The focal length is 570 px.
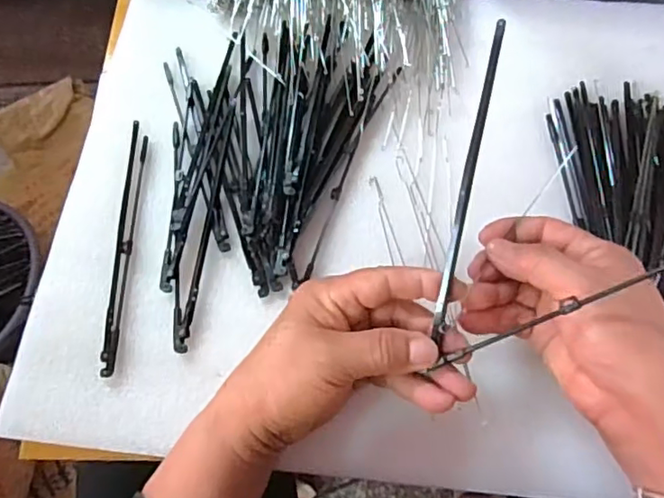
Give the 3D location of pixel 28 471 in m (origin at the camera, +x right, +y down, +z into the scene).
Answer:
(-0.407, 0.294, 0.777)

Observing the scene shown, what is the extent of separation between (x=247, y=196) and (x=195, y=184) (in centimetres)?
4.3

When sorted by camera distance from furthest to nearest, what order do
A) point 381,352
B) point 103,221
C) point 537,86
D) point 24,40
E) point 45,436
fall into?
point 24,40
point 537,86
point 103,221
point 45,436
point 381,352

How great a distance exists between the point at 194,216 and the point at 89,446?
0.157 m

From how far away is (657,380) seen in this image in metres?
0.277

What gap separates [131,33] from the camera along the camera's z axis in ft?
1.513

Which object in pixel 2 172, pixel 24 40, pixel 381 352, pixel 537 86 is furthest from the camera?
pixel 24 40

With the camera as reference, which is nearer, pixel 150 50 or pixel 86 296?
pixel 86 296

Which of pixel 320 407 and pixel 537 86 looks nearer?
pixel 320 407

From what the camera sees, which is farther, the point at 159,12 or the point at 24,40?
the point at 24,40

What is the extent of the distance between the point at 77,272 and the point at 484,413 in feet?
0.904

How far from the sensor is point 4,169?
977 millimetres

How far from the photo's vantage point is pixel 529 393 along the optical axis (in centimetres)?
36.8

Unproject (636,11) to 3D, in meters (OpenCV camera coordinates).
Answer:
(0.261, -0.206, 0.487)

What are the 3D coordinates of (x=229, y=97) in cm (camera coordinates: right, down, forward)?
(-8.3, -12.1, 43.8)

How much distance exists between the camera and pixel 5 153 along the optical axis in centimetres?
98.0

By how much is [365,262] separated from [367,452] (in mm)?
117

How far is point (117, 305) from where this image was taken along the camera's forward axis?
37.6 centimetres

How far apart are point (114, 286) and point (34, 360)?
0.065 m

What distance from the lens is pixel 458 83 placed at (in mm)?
448

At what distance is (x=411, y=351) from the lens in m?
0.311

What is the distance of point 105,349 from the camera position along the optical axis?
1.196 ft

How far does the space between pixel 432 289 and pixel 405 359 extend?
0.040 metres
